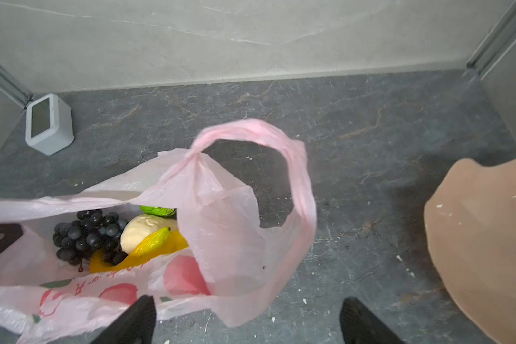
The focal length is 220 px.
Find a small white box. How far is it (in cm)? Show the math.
Location: (48, 112)
Edge pixels: (49, 93), (49, 155)
Span in the image = 155 - 93 = 62 px
Physical span ≈ 14.7 cm
Depth = focal length * physical span / span in the image = 220 * 14.7 / 62 = 52.2 cm
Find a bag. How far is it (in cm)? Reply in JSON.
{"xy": [31, 293], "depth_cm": 22.3}
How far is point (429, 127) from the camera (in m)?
0.412
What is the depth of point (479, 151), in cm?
37.9
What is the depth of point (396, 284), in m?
0.307
